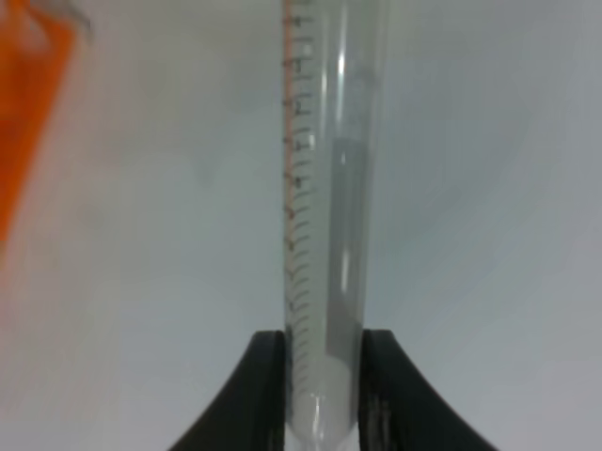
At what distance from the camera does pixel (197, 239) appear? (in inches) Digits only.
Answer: 10.9
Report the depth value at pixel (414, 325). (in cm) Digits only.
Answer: 28.7
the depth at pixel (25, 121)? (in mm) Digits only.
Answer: 253
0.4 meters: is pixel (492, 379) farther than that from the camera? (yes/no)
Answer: No
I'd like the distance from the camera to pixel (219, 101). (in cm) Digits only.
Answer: 26.6
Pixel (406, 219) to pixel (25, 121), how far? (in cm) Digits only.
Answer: 17.9
